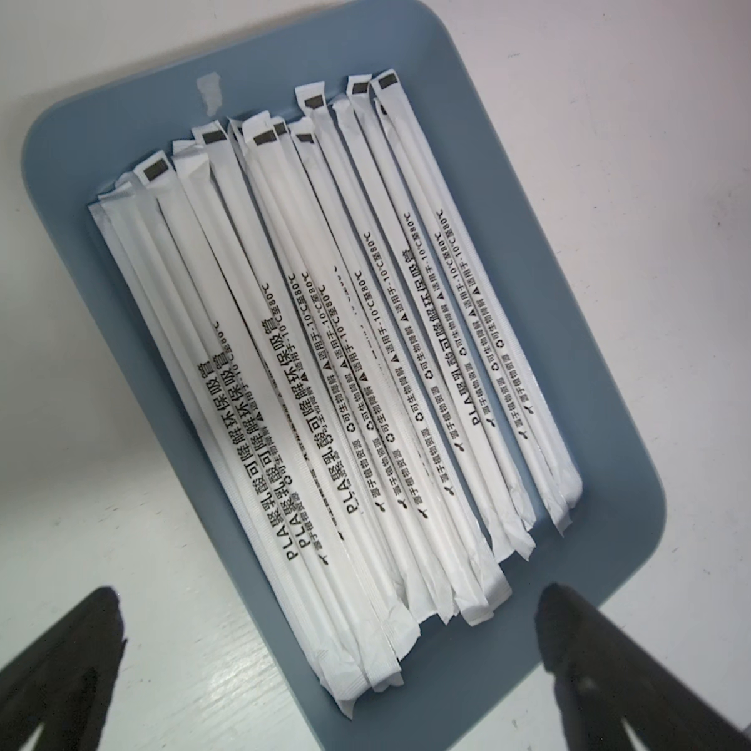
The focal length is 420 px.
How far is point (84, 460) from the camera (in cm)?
17.7
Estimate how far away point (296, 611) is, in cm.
18.7
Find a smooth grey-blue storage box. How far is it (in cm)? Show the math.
Pixel: (99, 131)
Opposite edges: (207, 53), (525, 676)
Size in the image = sqrt((525 - 207)^2 + (676 - 53)^2) = 699 px
True size ≈ 27.3 cm
Depth = focal length * true size / size in the image = 420 * 27.3 / 699 = 16.4 cm
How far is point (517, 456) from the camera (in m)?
0.224
